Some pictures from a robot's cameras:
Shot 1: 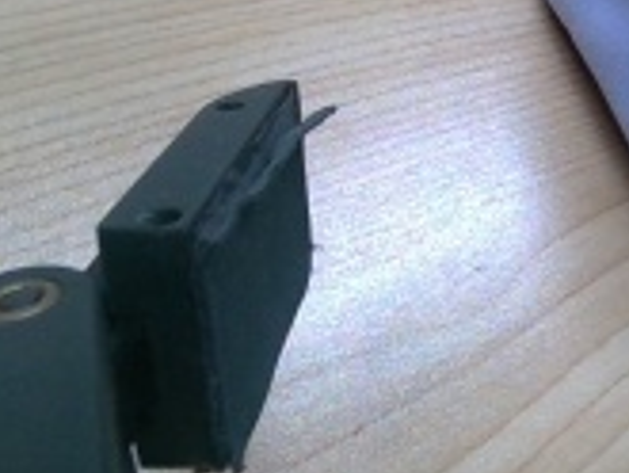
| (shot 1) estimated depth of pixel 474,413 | 14.9 cm |
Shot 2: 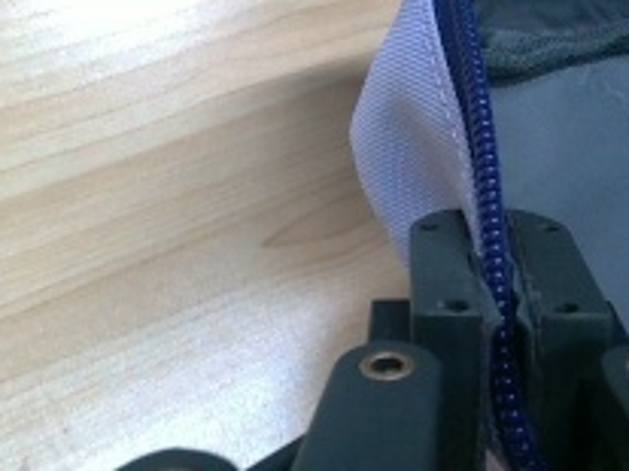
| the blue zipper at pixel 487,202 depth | 9.1 cm |
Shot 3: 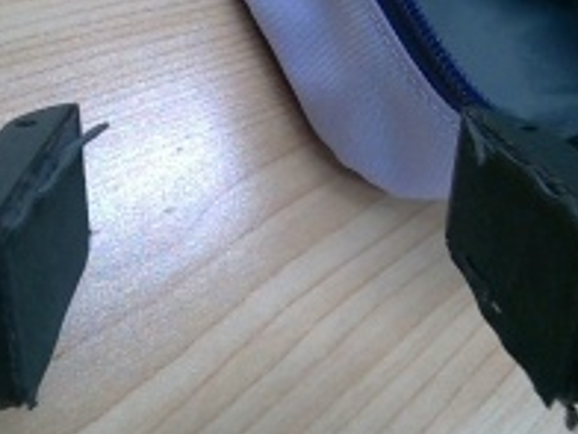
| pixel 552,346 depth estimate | 8.4 cm |
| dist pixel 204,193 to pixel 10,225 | 8.0 cm |
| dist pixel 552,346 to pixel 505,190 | 2.1 cm |
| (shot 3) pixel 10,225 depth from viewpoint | 7.0 cm |
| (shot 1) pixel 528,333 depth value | 15.7 cm |
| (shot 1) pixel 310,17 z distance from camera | 17.8 cm |
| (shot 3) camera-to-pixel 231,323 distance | 14.1 cm |
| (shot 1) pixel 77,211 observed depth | 15.3 cm |
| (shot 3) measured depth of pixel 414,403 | 15.3 cm |
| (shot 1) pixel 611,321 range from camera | 16.0 cm |
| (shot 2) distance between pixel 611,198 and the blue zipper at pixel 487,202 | 5.7 cm |
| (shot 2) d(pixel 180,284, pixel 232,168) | 4.3 cm |
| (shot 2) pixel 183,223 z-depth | 21.1 cm |
